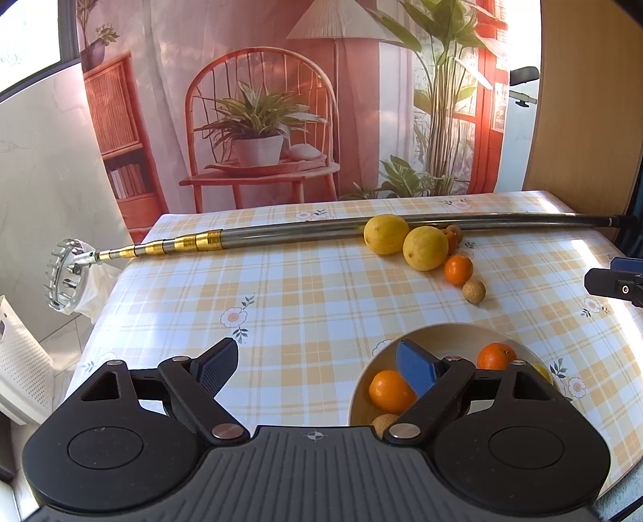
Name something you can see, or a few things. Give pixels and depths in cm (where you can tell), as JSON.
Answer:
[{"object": "long telescopic metal pole", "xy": [306, 233], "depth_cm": 43.1}, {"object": "white perforated bin", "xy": [20, 361]}, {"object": "cream plate", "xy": [450, 335], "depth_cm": 26.5}, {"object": "small brown fruit", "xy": [382, 423]}]

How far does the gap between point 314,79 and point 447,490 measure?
794 millimetres

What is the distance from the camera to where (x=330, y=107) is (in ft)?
2.267

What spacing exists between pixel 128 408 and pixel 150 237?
0.521 meters

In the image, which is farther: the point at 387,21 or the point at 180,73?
the point at 180,73

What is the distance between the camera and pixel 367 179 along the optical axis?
0.829 metres

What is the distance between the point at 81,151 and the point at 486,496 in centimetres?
126.7

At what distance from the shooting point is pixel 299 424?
23.1 centimetres

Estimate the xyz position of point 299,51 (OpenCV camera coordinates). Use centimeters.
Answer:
(-3.9, -53.6, 59.1)

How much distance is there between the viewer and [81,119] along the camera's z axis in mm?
720

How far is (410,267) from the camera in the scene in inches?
14.95

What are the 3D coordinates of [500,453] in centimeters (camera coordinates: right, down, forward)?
(3.9, 3.8, 4.5)

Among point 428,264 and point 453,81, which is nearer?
point 428,264

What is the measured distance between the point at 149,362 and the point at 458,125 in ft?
2.851

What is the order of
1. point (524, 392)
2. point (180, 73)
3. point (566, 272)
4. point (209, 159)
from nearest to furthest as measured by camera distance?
point (524, 392)
point (566, 272)
point (180, 73)
point (209, 159)

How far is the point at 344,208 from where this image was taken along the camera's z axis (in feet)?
1.712

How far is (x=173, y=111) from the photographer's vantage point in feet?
2.189

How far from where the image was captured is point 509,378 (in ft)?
0.249
